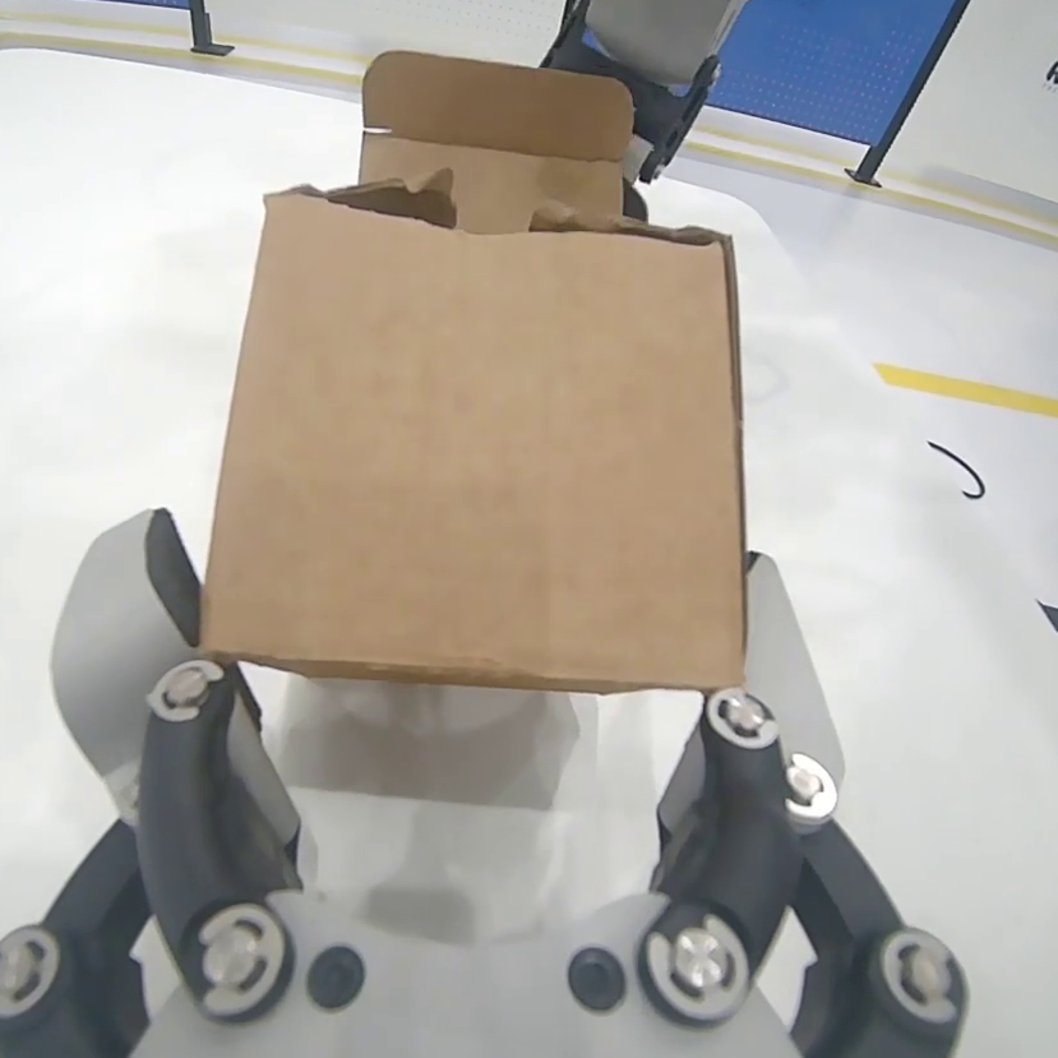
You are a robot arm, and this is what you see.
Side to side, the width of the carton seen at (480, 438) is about 0.08 metres.
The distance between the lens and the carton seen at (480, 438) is 0.10 metres.
